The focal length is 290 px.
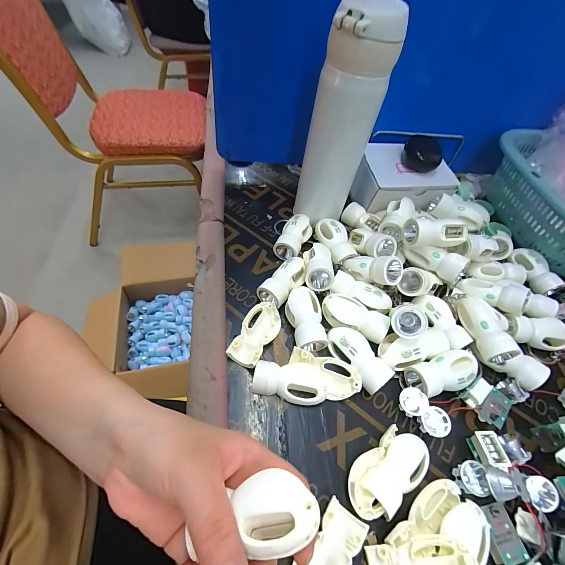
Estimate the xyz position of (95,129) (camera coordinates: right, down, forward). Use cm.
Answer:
(-61.1, -50.2, 93.3)

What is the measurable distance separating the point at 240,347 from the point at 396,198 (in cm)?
26.9

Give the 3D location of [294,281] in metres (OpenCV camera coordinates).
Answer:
(0.013, -0.001, 0.309)

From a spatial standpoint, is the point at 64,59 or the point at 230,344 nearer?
the point at 230,344

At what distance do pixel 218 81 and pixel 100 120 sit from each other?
2.685 ft

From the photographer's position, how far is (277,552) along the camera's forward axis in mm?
137

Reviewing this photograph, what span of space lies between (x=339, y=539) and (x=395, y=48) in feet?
1.22

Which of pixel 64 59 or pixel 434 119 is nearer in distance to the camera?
pixel 434 119

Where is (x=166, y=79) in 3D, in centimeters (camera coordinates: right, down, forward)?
(-66.3, -116.3, 163.8)

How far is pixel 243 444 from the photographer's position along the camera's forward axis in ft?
0.58

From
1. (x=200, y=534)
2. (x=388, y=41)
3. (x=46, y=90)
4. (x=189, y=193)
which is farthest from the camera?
(x=189, y=193)

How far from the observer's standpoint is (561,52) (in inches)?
13.96

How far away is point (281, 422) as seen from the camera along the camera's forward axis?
0.800 ft

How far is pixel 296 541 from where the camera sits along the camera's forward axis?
13.7 cm

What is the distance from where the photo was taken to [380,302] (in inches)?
11.55

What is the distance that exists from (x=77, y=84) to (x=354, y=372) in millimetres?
1328

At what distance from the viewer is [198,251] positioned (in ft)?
1.10

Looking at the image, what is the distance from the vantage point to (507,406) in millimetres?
257

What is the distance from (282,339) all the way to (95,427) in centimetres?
16.3

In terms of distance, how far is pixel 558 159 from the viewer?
38.0 cm

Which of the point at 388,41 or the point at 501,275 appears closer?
the point at 388,41

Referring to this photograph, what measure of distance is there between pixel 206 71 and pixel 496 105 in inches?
63.10

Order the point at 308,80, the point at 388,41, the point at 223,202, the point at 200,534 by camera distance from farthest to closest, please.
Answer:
the point at 223,202
the point at 308,80
the point at 388,41
the point at 200,534
